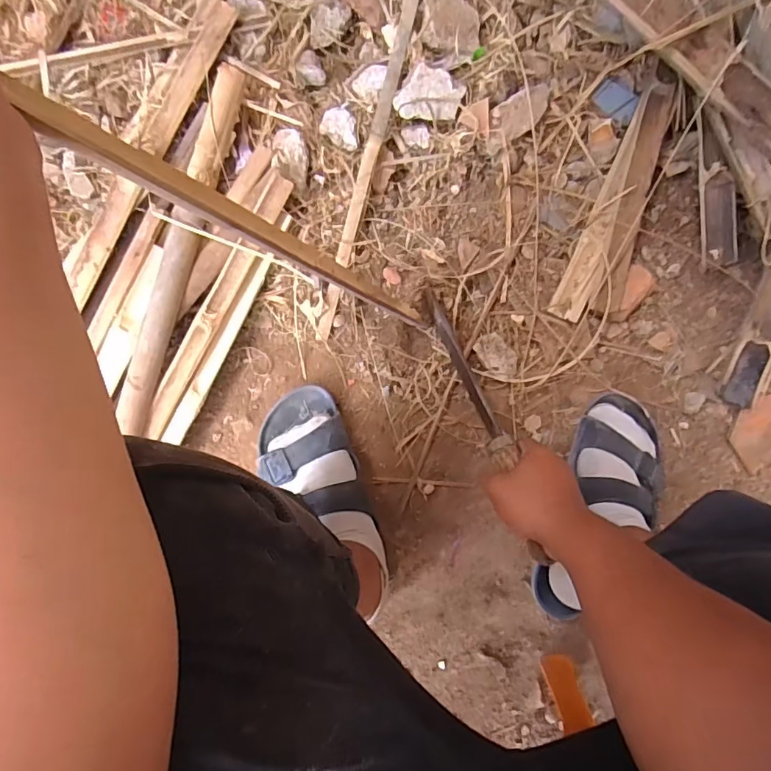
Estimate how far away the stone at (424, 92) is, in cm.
59.2
